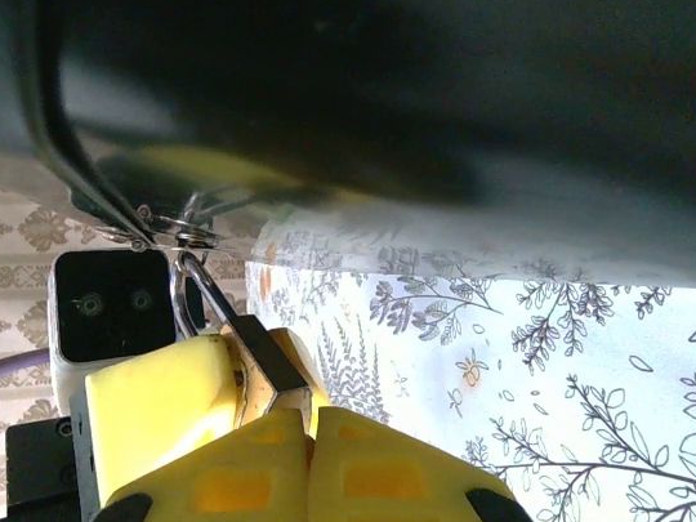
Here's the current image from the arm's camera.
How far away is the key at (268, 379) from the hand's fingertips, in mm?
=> Around 12 mm to the key at (268, 379).
